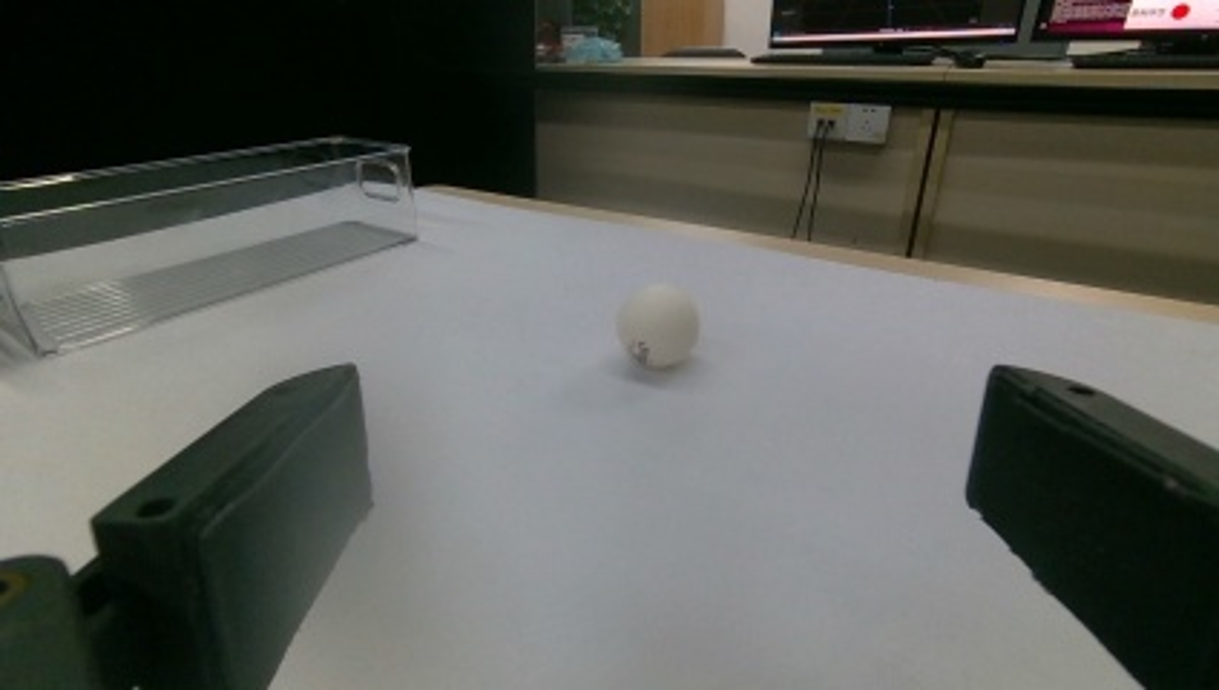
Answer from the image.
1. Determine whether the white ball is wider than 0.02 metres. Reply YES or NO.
YES
